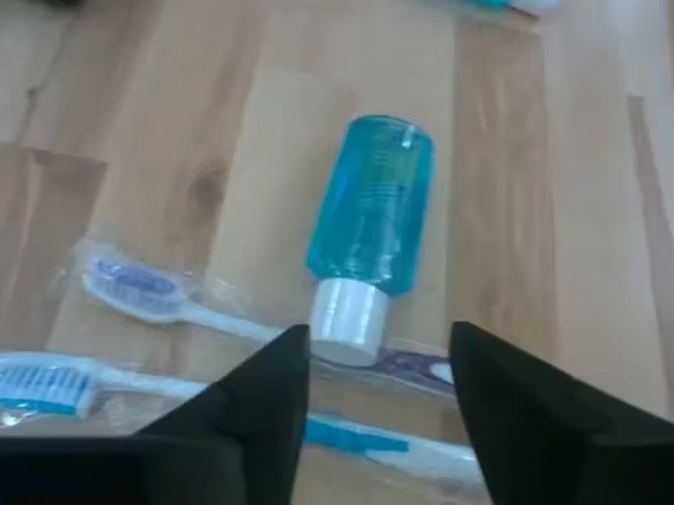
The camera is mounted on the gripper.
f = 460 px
**From the camera's point of view, which is nearer: the spot at pixel (75, 164) or the spot at pixel (226, 379)?
A. the spot at pixel (226, 379) B. the spot at pixel (75, 164)**
A

**The spot at pixel (549, 173) nearer to the lens than the spot at pixel (250, 201)?
A. Yes B. No**
B

**How much distance separates the camera from the spot at pixel (267, 232)?
A. 24 centimetres B. 17 centimetres**
B

**Estimate the distance that separates the spot at pixel (17, 241) and the spot at pixel (226, 379).
A. 7 centimetres B. 12 centimetres**
B

**How far away does the spot at pixel (399, 401) sit from the point where this was shot?
A. 126 centimetres B. 15 centimetres C. 62 centimetres D. 30 centimetres**
B

